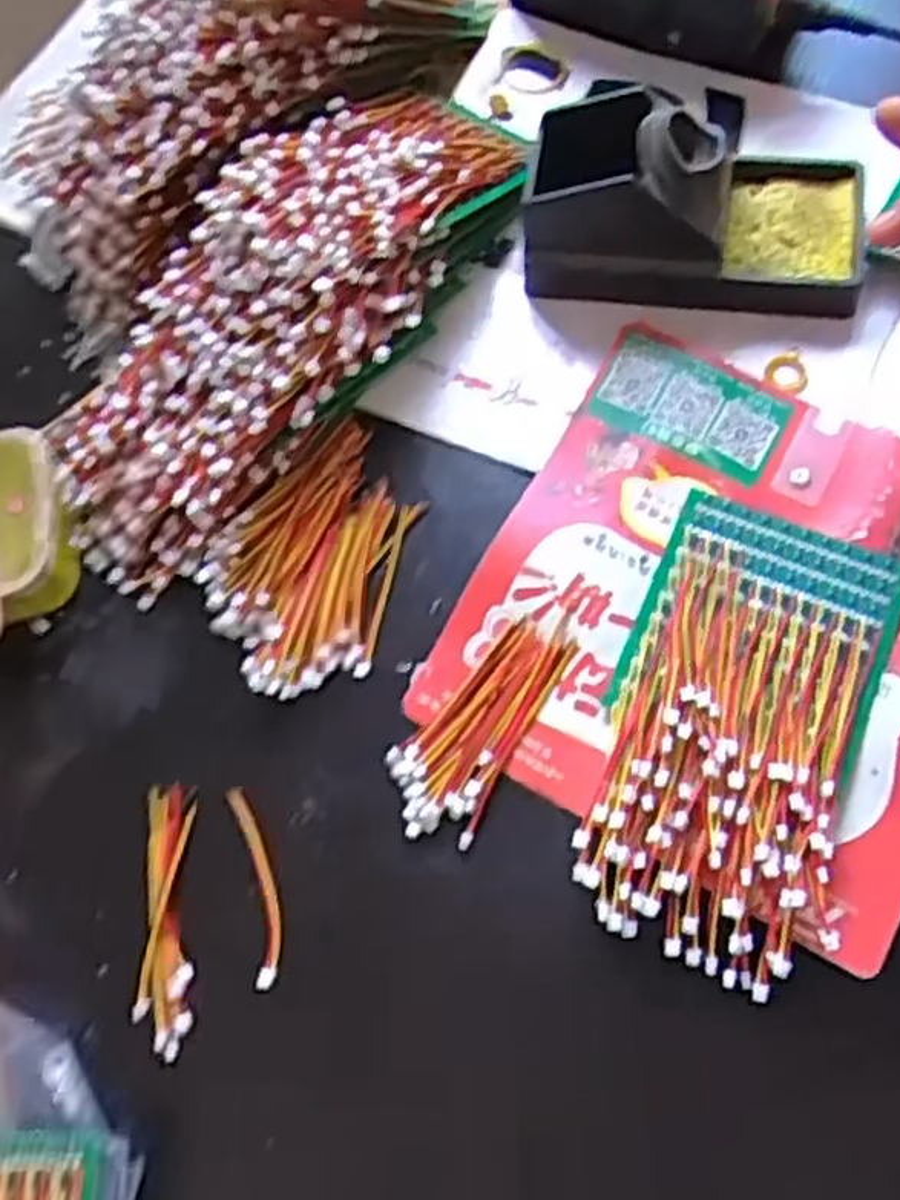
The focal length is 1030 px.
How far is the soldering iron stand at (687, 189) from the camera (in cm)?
45.1
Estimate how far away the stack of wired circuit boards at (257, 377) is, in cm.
45.3
